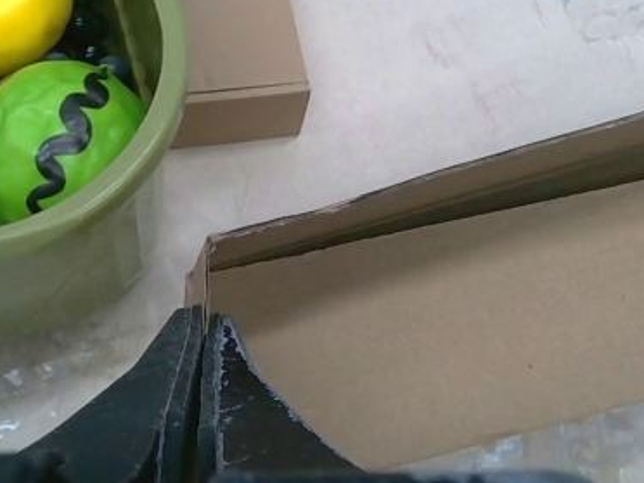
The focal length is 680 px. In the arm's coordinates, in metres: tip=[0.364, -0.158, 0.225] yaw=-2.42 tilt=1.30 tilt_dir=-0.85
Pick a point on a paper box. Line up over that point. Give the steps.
Paper box: at (596, 270)
Going straight down, the gripper lands at: (209, 450)
Error right in the picture ~ 0.112 m
Error up in the picture ~ 0.028 m
Picture right, in the arm's axes = (cos(yaw), sin(yaw)) = (cos(-2.42), sin(-2.42)) = (-0.751, -0.661)
Picture up, in the arm's axes = (-sin(yaw), cos(yaw)) = (0.661, -0.751)
Move = error right * picture right + error up * picture up = 0.112 * (-0.751, -0.661) + 0.028 * (0.661, -0.751) = (-0.066, -0.095) m
New position = tip + move = (0.364, -0.158) + (-0.066, -0.095) = (0.298, -0.253) m
Length of the move = sqrt((-0.066)**2 + (-0.095)**2) = 0.116 m
Already lined up (within 0.02 m)? 0.116 >= 0.02, so no
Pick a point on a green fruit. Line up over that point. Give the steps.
Green fruit: at (49, 128)
Going straight down, the gripper lands at: (209, 450)
Error right in the picture ~ -0.062 m
Error up in the picture ~ 0.099 m
Picture right, in the arm's axes = (cos(yaw), sin(yaw)) = (cos(-2.42), sin(-2.42)) = (-0.751, -0.661)
Picture up, in the arm's axes = (-sin(yaw), cos(yaw)) = (0.661, -0.751)
Move = error right * picture right + error up * picture up = -0.062 * (-0.751, -0.661) + 0.099 * (0.661, -0.751) = (0.112, -0.033) m
New position = tip + move = (0.364, -0.158) + (0.112, -0.033) = (0.476, -0.191) m
Length of the move = sqrt(0.112**2 + (-0.033)**2) = 0.117 m
Already lined up (within 0.02 m)? 0.117 >= 0.02, so no
